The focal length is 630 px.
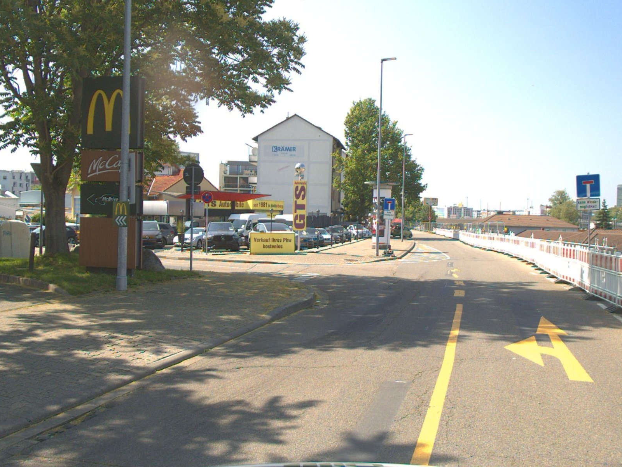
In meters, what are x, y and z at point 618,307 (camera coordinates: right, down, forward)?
(5.88, 1.34, 12.14)

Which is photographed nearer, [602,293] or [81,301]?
[81,301]

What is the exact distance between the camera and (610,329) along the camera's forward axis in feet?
32.8

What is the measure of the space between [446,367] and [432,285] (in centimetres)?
1009

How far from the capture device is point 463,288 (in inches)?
641

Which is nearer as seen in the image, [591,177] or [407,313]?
[407,313]

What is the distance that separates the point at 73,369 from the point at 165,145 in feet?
40.2

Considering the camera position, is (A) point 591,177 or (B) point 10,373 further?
(A) point 591,177

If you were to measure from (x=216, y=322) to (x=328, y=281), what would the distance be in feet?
27.6

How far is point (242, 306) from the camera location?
1163 cm

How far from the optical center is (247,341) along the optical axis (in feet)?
29.7

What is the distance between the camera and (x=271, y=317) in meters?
11.0

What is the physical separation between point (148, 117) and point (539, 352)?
12.8 m

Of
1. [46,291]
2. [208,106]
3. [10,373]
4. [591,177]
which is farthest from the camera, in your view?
[208,106]

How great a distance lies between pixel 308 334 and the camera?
9.62 metres

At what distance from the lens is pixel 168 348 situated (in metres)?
7.96

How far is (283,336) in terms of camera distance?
942 centimetres

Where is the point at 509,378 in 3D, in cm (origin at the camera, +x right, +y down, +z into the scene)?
(208, 144, 662)

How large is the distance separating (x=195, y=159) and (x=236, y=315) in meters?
11.0

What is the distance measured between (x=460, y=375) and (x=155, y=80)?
35.7 ft

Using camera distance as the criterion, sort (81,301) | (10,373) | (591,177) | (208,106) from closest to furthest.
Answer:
(10,373) → (81,301) → (591,177) → (208,106)

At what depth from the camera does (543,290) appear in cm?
1606

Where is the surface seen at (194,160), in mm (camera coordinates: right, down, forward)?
(-3859, -2282, 20626)
